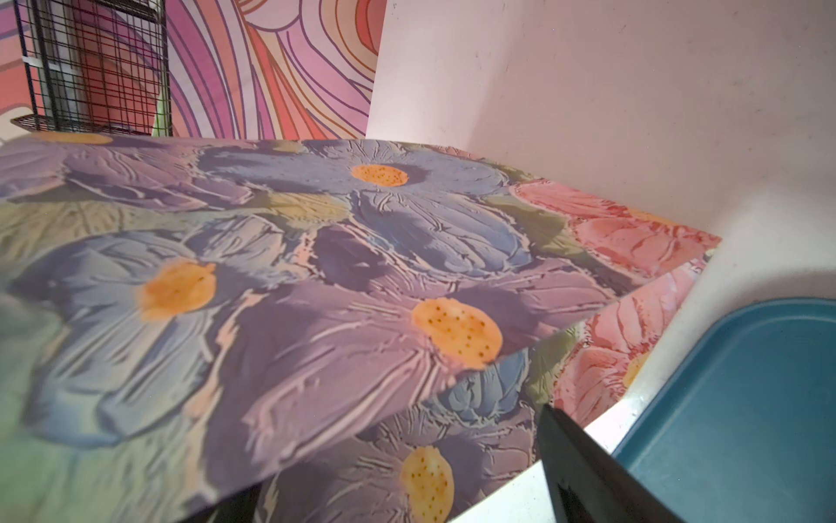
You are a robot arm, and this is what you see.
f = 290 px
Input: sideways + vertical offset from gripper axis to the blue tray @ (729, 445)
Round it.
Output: right: 0.16 metres / down: 0.05 metres
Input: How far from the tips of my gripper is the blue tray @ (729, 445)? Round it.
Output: 0.17 metres
